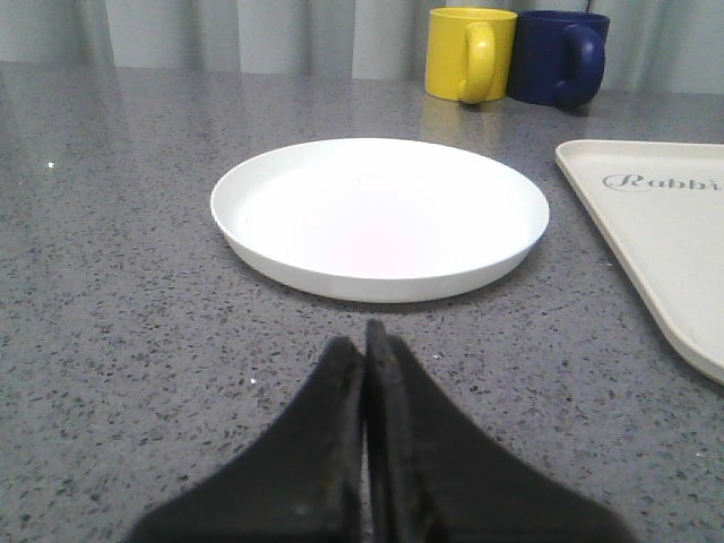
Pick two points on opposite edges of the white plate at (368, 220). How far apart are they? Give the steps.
Actual span ≈ 17.0 cm
Opposite edges: (213, 213), (546, 226)
Span in the image = √((546 - 213)² + (226 - 213)²) = 333 px
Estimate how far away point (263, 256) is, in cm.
25.1
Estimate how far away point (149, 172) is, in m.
0.382
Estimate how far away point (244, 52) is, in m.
0.660
